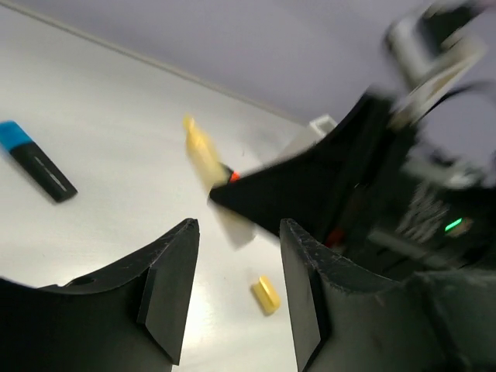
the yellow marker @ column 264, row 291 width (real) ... 2.5 centimetres
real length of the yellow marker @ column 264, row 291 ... 3.9 centimetres
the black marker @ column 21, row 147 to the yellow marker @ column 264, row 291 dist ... 31.6 centimetres
